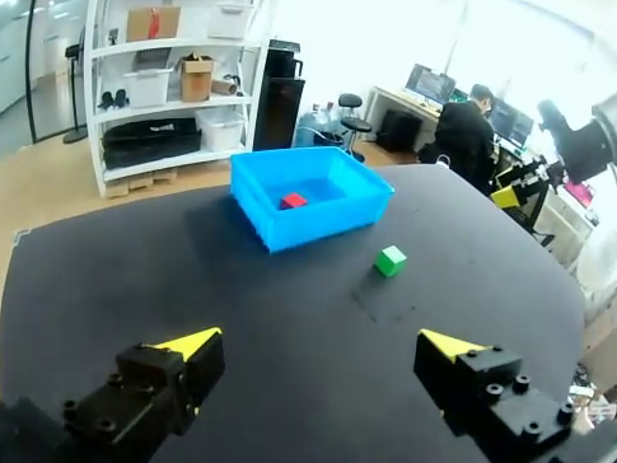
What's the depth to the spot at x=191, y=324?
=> 25.6 centimeters
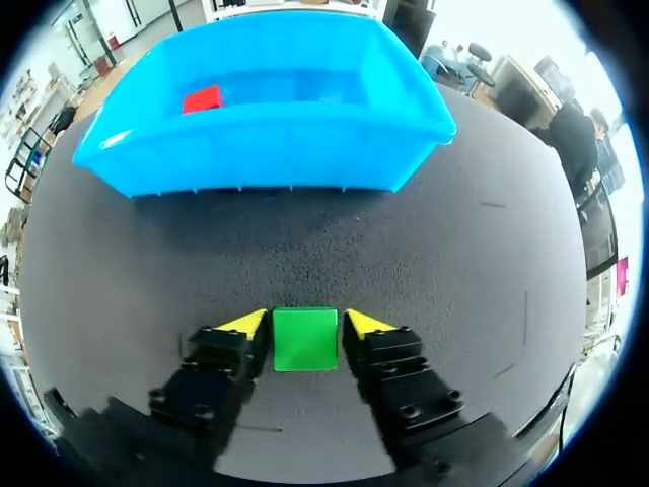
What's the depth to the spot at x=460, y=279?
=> 12.8 centimeters
